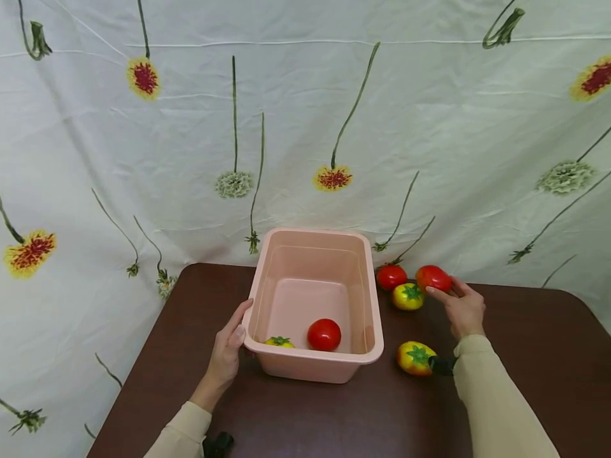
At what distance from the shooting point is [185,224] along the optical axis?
674 mm

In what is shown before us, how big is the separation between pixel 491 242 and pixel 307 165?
0.46m

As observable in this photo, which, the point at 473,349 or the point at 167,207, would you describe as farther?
the point at 167,207

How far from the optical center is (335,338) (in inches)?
24.96

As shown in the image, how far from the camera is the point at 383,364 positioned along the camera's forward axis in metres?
0.67

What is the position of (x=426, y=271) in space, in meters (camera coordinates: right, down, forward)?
(0.259, 0.101, 0.685)

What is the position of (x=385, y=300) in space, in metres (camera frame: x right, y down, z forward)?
(0.195, 0.195, 0.776)

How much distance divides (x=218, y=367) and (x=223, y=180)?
0.37 m

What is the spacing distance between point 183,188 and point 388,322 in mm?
591

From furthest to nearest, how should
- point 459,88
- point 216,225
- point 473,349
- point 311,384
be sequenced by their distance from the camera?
point 216,225 > point 311,384 > point 473,349 > point 459,88

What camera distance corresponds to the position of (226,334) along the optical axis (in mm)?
502

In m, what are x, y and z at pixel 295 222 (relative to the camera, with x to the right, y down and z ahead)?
(-0.024, -0.016, 0.688)

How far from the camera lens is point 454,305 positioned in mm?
605

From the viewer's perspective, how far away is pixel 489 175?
54.6 centimetres

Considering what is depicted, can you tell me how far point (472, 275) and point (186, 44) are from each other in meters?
0.82

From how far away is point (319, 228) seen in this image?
0.70 meters

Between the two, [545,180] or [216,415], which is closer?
[216,415]

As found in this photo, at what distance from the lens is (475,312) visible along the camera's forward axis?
1.900ft

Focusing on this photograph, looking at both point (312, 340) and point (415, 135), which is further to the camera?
point (312, 340)

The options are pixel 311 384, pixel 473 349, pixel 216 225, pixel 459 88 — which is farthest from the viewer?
pixel 216 225

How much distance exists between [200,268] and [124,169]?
0.41 m

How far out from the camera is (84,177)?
0.48 metres

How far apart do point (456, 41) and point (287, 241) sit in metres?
0.50
